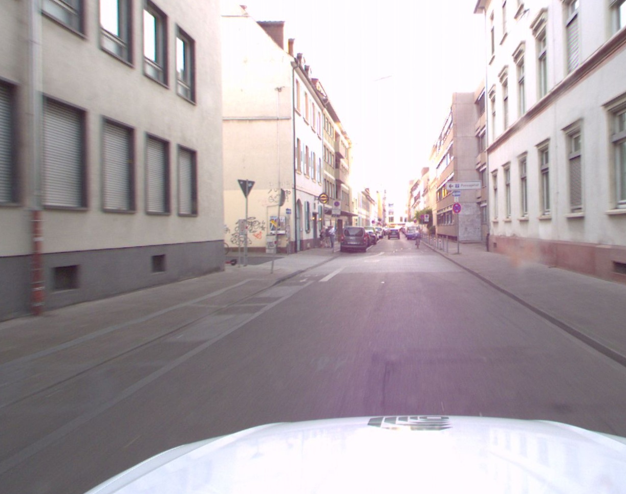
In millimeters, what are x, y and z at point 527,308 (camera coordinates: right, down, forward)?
(4094, 1169, 8922)

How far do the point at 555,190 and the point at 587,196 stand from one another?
9.12ft

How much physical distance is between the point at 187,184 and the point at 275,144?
49.1 feet

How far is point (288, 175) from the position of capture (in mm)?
30328

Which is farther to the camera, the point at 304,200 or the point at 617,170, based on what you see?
the point at 304,200

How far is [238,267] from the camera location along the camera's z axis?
20.4 metres

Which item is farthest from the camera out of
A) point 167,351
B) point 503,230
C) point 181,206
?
point 503,230

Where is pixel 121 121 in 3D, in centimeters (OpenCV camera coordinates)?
(-423, -285, 1220)

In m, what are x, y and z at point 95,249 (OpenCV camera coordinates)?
(-4.38, 0.03, 11.35)

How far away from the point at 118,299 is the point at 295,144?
67.0ft

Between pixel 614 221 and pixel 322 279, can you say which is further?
pixel 322 279

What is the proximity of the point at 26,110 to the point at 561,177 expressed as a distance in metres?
13.7

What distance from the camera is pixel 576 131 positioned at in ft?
43.8

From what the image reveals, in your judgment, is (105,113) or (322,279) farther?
(322,279)

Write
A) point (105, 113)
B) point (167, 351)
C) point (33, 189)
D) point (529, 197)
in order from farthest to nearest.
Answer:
point (529, 197), point (105, 113), point (33, 189), point (167, 351)

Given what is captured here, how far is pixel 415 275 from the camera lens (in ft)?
52.0

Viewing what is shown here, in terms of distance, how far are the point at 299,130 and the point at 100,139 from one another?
2173cm

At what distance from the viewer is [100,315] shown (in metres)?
9.76

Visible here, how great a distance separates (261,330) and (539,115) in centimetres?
1383

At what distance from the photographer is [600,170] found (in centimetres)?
1160

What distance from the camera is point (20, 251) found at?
366 inches

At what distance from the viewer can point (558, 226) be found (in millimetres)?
15002

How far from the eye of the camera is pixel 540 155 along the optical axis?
1694 cm
